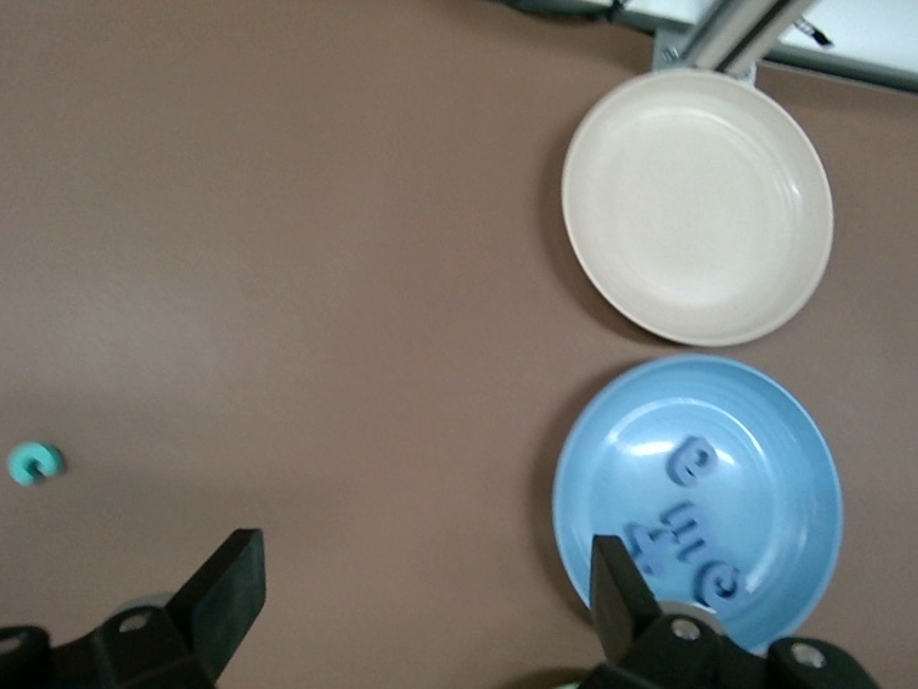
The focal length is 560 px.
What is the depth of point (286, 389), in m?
0.366
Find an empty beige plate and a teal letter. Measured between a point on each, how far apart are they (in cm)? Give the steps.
Empty beige plate: at (696, 208), depth ≈ 40.6 cm
Teal letter: at (33, 461), depth ≈ 34.3 cm
Gap in the image plane ≈ 47.2 cm
Depth gap = 40.6 - 34.3 = 6.3 cm
Total distance = √(gap in the image plane² + depth gap²) = √(47.2² + 6.3²) = 47.6 cm
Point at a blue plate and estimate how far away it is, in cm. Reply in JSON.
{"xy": [803, 432], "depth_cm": 37.9}
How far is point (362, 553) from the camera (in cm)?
36.1
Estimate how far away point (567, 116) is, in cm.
40.8
